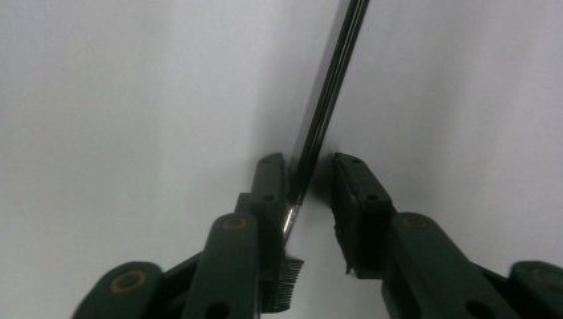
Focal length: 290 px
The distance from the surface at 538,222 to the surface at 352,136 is 8.6 cm.
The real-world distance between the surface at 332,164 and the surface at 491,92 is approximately 6.3 cm.
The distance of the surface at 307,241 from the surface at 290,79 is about 6.3 cm.
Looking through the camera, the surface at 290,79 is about 10.0 cm away.
